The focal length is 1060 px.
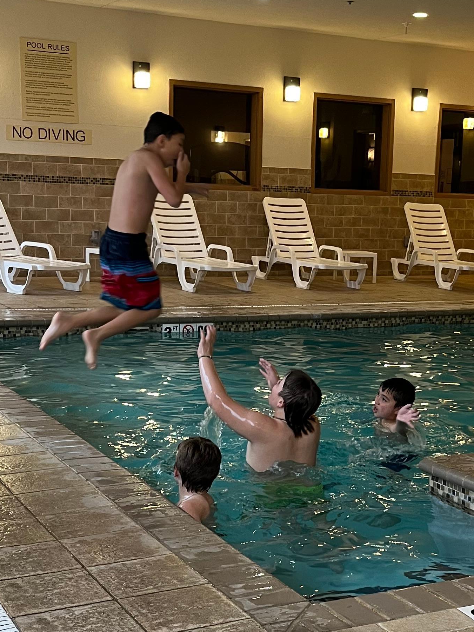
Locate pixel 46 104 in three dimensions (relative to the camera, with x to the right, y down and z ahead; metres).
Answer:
(-2.15, -2.37, 12.66)

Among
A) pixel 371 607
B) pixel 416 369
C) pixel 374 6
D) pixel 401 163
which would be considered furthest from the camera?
pixel 401 163

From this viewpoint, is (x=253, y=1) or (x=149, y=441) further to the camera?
(x=253, y=1)

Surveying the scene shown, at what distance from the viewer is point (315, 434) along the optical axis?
5.03m

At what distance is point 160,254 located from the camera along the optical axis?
12.1 meters

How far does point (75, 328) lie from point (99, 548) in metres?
3.52

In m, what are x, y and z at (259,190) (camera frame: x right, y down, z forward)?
(0.30, -1.59, 13.96)

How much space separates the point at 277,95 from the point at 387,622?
38.4 feet

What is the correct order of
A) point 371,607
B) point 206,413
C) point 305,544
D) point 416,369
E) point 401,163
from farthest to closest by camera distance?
1. point 401,163
2. point 416,369
3. point 206,413
4. point 305,544
5. point 371,607

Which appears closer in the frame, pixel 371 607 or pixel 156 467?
pixel 371 607

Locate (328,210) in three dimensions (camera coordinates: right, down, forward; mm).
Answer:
(1224, -1386, 14339)

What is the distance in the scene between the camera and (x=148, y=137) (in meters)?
5.65

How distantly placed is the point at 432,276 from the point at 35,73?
5805 millimetres

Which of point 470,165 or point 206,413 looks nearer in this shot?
point 206,413

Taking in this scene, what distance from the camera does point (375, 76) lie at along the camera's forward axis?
1441 centimetres

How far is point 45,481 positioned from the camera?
4062 mm

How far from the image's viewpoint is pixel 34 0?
40.8 ft

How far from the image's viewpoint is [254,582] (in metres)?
3.00

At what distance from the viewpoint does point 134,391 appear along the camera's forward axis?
735 centimetres

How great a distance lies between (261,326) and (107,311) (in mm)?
3775

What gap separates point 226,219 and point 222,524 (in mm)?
9437

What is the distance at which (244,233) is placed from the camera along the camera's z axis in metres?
13.9

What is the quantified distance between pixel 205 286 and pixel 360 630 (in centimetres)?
976
